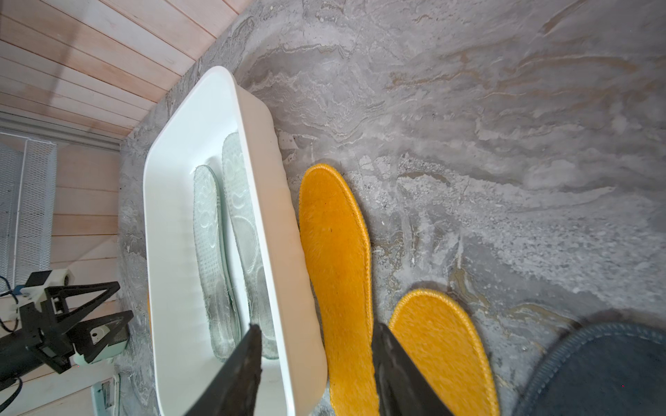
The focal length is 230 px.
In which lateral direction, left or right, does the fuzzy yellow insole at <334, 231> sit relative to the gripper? Relative to the gripper, the fuzzy yellow insole at <334, 231> is on the right.
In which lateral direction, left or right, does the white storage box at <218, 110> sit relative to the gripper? Relative to the gripper, the white storage box at <218, 110> is on the left.
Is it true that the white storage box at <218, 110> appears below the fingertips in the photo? No.
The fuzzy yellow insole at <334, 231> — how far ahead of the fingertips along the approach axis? The remaining forward travel before the fingers are even with the fuzzy yellow insole at <334, 231> is 5.1 in.
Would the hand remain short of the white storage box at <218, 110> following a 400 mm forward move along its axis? no
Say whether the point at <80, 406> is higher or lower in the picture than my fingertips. The point at <80, 406> is lower in the picture.
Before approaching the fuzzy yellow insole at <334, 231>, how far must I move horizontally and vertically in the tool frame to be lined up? The alignment correction needed for the fuzzy yellow insole at <334, 231> in the gripper's own frame is 0.5 in to the right and 1.4 in down.
